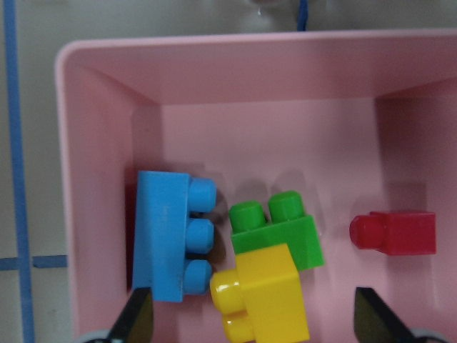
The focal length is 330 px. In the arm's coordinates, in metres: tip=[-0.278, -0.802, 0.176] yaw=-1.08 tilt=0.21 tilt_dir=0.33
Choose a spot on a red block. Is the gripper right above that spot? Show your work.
Red block: pixel (390, 232)
Going straight down, the gripper lands at: (245, 264)
Offset right in the image: about 0.116 m
Offset up in the image: about 0.017 m
Image right, in the arm's axes = (cos(yaw), sin(yaw)) = (cos(-1.08), sin(-1.08)) = (0.471, -0.882)
Image up, in the arm's axes = (-sin(yaw), cos(yaw)) = (0.882, 0.471)
Move = offset right * image right + offset up * image up = 0.116 * (0.471, -0.882) + 0.017 * (0.882, 0.471) = (0.070, -0.094) m
Goal = tip + move = (-0.278, -0.802) + (0.070, -0.094) = (-0.208, -0.896) m
Distance to move = sqrt(0.070^2 + (-0.094)^2) = 0.117 m
Lined up (within 0.02 m)? 0.117 >= 0.02, so no
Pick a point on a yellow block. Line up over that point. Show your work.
Yellow block: pixel (258, 298)
Going straight down, the gripper lands at: (245, 264)
Offset right in the image: about 0.007 m
Offset up in the image: about -0.021 m
Image right, in the arm's axes = (cos(yaw), sin(yaw)) = (cos(-1.08), sin(-1.08)) = (0.471, -0.882)
Image up, in the arm's axes = (-sin(yaw), cos(yaw)) = (0.882, 0.471)
Move = offset right * image right + offset up * image up = 0.007 * (0.471, -0.882) + (-0.021) * (0.882, 0.471) = (-0.015, -0.016) m
Goal = tip + move = (-0.278, -0.802) + (-0.015, -0.016) = (-0.293, -0.818) m
Distance to move = sqrt((-0.015)^2 + (-0.016)^2) = 0.022 m
Already lined up (within 0.02 m)? 0.022 >= 0.02, so no
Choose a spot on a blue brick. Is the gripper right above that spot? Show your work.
Blue brick: pixel (167, 234)
Going straight down, the gripper lands at: (245, 264)
Offset right in the image: about -0.059 m
Offset up in the image: about 0.020 m
Image right, in the arm's axes = (cos(yaw), sin(yaw)) = (cos(-1.08), sin(-1.08)) = (0.471, -0.882)
Image up, in the arm's axes = (-sin(yaw), cos(yaw)) = (0.882, 0.471)
Move = offset right * image right + offset up * image up = -0.059 * (0.471, -0.882) + 0.020 * (0.882, 0.471) = (-0.010, 0.061) m
Goal = tip + move = (-0.278, -0.802) + (-0.010, 0.061) = (-0.288, -0.741) m
Distance to move = sqrt((-0.010)^2 + 0.061^2) = 0.062 m
Lined up (within 0.02 m)? 0.062 >= 0.02, so no
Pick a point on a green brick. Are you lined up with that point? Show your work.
Green brick: pixel (293, 228)
Going straight down, the gripper lands at: (245, 264)
Offset right in the image: about 0.039 m
Offset up in the image: about 0.024 m
Image right, in the arm's axes = (cos(yaw), sin(yaw)) = (cos(-1.08), sin(-1.08)) = (0.471, -0.882)
Image up, in the arm's axes = (-sin(yaw), cos(yaw)) = (0.882, 0.471)
Move = offset right * image right + offset up * image up = 0.039 * (0.471, -0.882) + 0.024 * (0.882, 0.471) = (0.040, -0.023) m
Goal = tip + move = (-0.278, -0.802) + (0.040, -0.023) = (-0.238, -0.825) m
Distance to move = sqrt(0.040^2 + (-0.023)^2) = 0.046 m
Lined up (within 0.02 m)? 0.046 >= 0.02, so no
